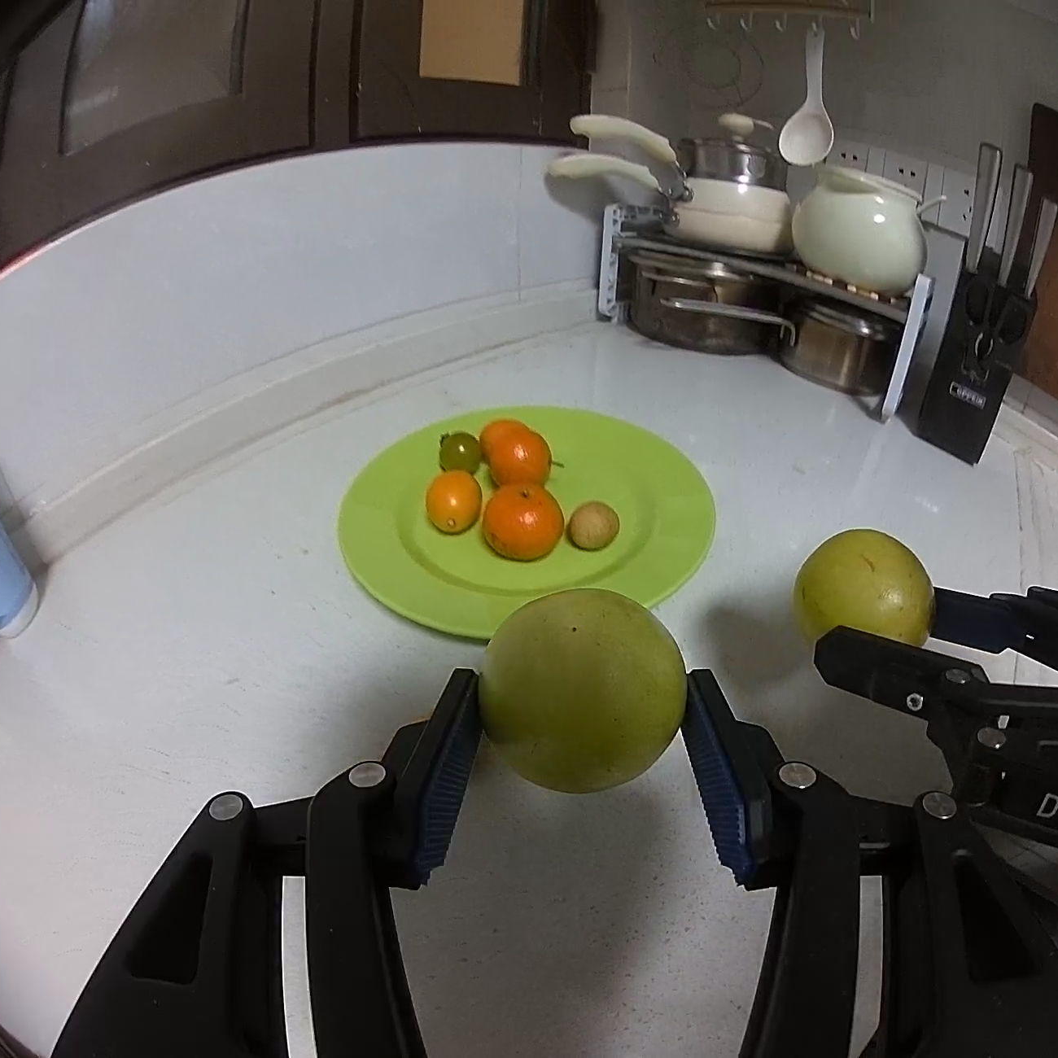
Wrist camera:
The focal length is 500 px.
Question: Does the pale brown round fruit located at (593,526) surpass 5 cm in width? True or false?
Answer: false

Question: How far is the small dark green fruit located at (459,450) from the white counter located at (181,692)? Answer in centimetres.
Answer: about 22.4 cm

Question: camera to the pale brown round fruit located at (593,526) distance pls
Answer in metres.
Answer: about 0.263 m

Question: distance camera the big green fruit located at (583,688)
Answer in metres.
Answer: about 0.096 m

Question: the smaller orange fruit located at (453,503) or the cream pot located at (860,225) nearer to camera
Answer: the smaller orange fruit

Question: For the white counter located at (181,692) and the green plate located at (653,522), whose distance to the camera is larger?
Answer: the green plate

